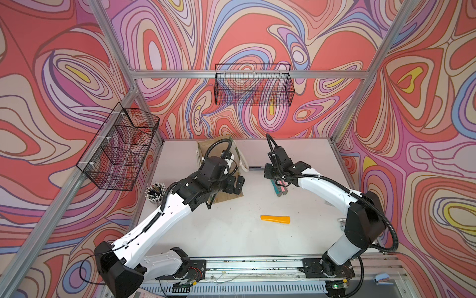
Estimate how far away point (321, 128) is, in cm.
120.7
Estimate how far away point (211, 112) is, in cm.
110.9
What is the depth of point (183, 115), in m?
1.115
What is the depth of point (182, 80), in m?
0.956
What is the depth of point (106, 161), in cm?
72.4
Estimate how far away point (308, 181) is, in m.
0.572
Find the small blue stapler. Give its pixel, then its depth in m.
(384, 278), 0.714 m
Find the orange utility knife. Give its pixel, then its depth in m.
(278, 219), 0.881 m
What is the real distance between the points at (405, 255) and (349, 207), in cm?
55.9
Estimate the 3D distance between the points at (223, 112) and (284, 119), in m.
0.386
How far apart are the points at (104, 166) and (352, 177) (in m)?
1.262
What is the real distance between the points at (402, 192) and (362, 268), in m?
0.346
